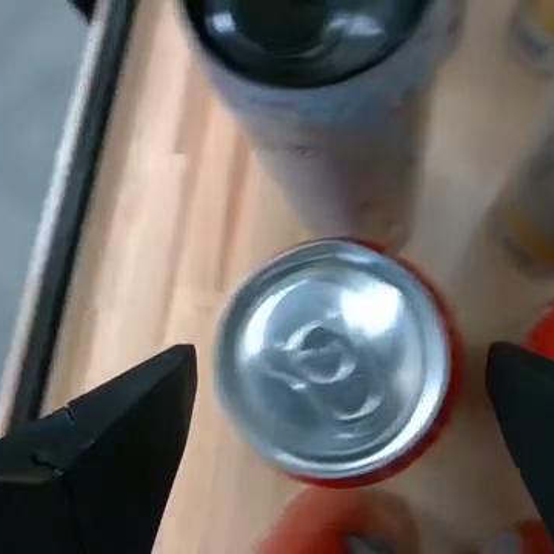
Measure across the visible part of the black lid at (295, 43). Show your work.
Actual size: about 3.9 cm
Edges: (203, 43), (400, 43)
Apparent size = 400 - 203 = 197 px
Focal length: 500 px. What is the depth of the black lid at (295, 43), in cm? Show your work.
Distance = focal length * actual size / apparent size = 500 * 3.9 / 197 = 9.9 cm
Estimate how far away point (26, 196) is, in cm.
149.5
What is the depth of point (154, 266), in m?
0.424
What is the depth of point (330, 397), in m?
0.113
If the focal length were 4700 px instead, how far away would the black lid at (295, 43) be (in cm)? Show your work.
Distance = focal length * actual size / apparent size = 4700 * 3.9 / 197 = 93.0 cm
